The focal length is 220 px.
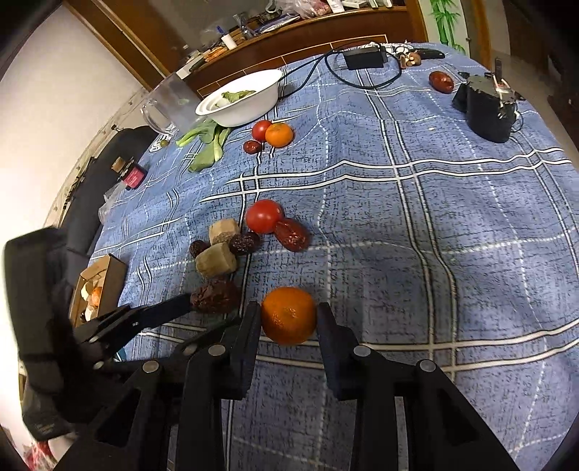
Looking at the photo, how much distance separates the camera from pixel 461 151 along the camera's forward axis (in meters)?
0.143

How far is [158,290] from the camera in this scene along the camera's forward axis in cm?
23.1

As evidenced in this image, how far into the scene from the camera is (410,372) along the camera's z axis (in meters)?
0.063

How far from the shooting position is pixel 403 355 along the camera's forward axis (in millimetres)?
109

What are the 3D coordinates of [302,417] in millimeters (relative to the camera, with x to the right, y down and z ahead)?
(11, 110, 115)

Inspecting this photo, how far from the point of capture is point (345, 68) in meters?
0.294

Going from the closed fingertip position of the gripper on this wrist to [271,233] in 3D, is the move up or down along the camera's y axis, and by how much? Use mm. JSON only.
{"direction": "up", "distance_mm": 51}

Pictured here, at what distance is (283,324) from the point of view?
114mm

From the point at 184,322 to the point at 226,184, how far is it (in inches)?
5.78

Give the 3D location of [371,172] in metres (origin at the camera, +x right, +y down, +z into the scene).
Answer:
(0.073, -0.067, 0.174)

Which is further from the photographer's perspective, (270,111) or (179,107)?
(179,107)

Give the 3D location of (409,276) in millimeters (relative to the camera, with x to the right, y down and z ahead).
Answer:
(75, 16, 119)

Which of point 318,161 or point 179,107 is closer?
point 318,161

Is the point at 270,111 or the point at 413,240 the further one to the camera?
the point at 270,111

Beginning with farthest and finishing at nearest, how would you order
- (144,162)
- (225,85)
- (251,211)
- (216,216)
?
(144,162) > (225,85) > (216,216) > (251,211)

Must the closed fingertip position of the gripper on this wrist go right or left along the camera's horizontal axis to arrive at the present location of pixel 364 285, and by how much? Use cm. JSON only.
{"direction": "right", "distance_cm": 5.1}

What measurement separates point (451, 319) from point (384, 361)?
0.070m

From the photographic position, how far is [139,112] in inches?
43.79

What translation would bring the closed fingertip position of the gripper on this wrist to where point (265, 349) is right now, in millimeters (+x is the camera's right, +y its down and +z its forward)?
(-17, 36, 20)

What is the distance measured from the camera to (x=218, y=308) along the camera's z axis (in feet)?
0.534

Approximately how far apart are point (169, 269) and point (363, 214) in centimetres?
21.9

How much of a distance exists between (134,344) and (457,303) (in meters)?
0.324

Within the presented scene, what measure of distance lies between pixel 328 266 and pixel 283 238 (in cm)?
3.9

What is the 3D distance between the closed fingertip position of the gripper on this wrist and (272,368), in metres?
0.049

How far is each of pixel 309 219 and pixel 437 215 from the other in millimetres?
100

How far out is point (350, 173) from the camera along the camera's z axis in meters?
0.173

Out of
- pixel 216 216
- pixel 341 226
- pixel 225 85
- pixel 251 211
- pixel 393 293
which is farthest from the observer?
pixel 225 85
